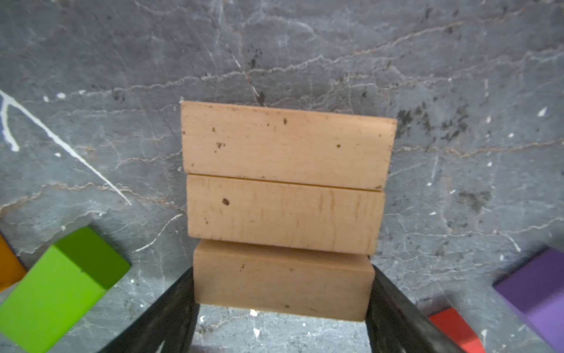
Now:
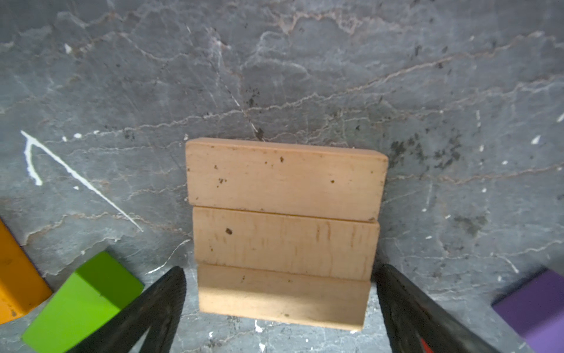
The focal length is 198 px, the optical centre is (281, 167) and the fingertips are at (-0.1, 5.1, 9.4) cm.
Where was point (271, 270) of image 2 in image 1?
[270, 245]
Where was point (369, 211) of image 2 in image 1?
[376, 178]
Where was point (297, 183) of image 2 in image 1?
[301, 147]
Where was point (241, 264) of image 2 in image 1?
[239, 238]
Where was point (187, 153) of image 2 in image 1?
[182, 114]
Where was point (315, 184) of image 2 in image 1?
[319, 148]
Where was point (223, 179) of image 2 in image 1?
[222, 143]
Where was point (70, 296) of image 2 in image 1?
[47, 273]
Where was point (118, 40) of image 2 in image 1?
out of view
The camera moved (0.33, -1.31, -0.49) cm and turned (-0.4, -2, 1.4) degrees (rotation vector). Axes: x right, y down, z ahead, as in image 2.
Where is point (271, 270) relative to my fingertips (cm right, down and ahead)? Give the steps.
Same point in image 1: (270, 245)
Lens distortion: small, but non-square pixels can throw off triangulation
Depth ≈ 8.4 cm
Right of the camera ≈ -0.4 cm
Down from the camera ≈ 4.1 cm
From the fingertips = (right, down, depth) - fingertips = (-0.4, 4.1, 8.4) - (-0.1, 5.1, 9.4) = (-0.3, -1.0, -1.0) cm
Would closing now pinch that exact spot? maybe
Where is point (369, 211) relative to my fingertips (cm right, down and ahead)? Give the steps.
Same point in image 1: (376, 178)
Lens distortion: small
Corrected for the turn = (376, 178) rotated by (0.4, 2, -1.4) degrees = (385, 174)
Disparity in y = 174 - 211 = -37 px
Pixels from centre = 174 - 167 = 7 px
Depth = (focal length · move down - pixels from centre · move ahead) / disparity = (198 · (-1.31) - 7 · (-0.49)) / (-37) = (-259.38 - (-3.43)) / (-37) = -255.95 / (-37) = 6.9 cm
Right of the camera = (x - centre x) · depth / focal length = (369 - 281) · 6.9 / 198 = 3.1 cm
Down from the camera = (y - centre y) · depth / focal length = (211 - 167) · 6.9 / 198 = 1.5 cm
From the fingertips = (right, down, depth) - fingertips = (3.1, 1.5, 6.9) - (-0.1, 5.1, 9.4) = (3.2, -3.6, -2.5) cm
Would closing now pinch that exact spot? no
